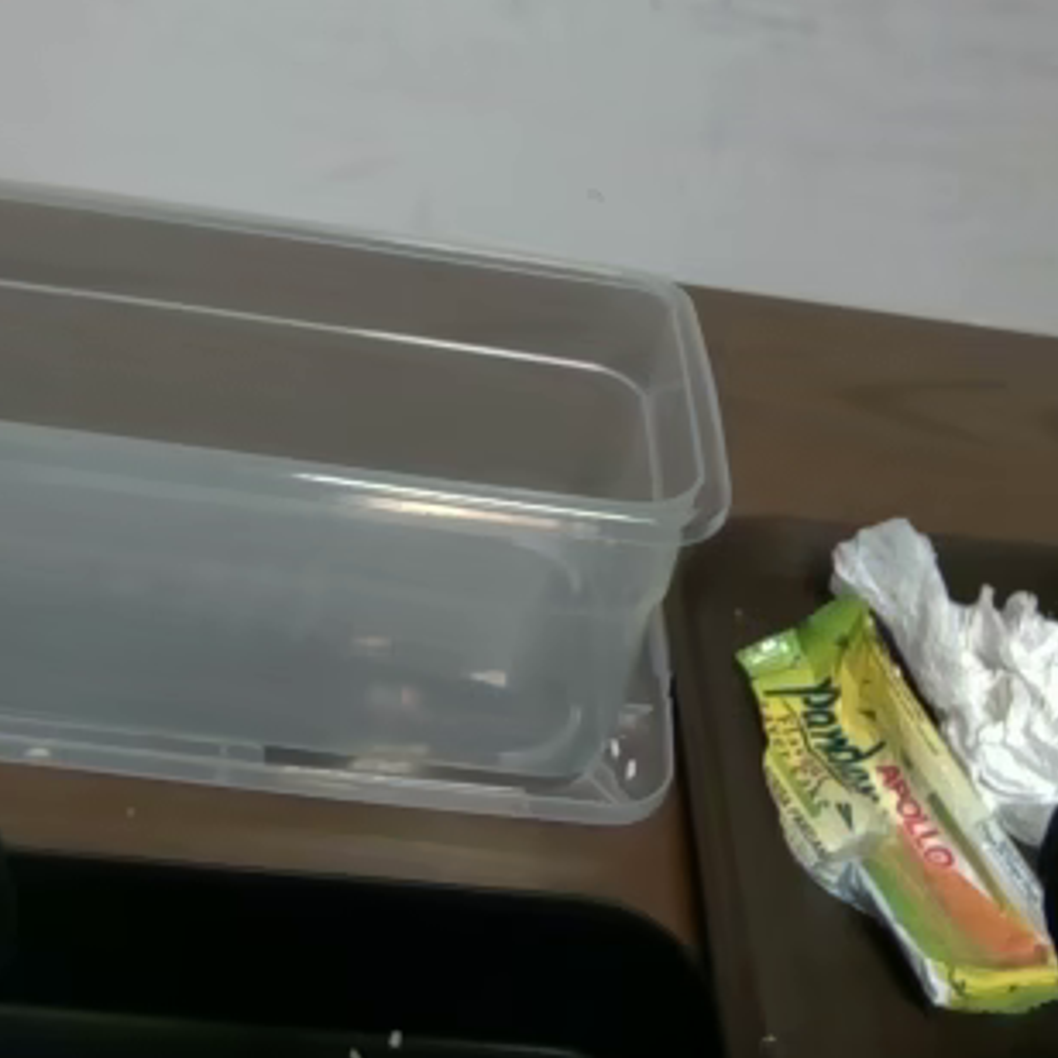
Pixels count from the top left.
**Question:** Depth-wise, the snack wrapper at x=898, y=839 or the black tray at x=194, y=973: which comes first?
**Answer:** black tray

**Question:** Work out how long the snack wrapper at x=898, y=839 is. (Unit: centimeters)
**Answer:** 12

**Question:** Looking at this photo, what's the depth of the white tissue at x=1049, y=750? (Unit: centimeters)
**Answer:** 32

